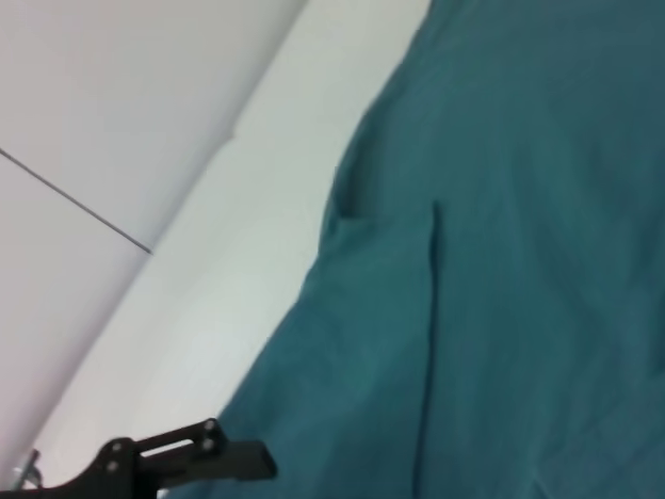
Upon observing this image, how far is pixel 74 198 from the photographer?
700 mm

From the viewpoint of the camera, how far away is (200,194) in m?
0.73

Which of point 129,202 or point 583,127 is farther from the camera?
point 129,202

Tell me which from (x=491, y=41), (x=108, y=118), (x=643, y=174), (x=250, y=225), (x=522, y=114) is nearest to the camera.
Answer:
(x=643, y=174)

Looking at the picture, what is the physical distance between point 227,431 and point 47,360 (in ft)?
1.25

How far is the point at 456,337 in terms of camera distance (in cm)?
33.3

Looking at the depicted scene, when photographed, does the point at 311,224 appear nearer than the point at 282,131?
Yes

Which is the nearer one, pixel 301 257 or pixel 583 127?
pixel 583 127

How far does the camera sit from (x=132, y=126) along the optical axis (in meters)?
0.73

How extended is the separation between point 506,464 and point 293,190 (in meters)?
0.35

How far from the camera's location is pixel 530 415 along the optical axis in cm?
27.8

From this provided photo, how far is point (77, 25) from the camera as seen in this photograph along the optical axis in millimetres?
687

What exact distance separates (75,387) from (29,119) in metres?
0.28

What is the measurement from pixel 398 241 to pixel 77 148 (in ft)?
1.43

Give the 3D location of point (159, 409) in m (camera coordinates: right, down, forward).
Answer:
(-0.140, 0.130, 0.526)

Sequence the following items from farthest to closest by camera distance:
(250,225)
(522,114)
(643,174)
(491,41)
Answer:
(250,225) > (491,41) > (522,114) > (643,174)

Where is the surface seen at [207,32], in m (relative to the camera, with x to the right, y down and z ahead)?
(-0.148, -0.257, 0.776)

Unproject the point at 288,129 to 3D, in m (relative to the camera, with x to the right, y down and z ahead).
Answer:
(-0.045, -0.122, 0.656)

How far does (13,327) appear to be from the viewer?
0.67 m

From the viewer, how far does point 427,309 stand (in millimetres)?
358

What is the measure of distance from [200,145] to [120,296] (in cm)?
20.1

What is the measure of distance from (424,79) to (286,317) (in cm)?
22.0

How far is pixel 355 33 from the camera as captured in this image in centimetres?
67.0
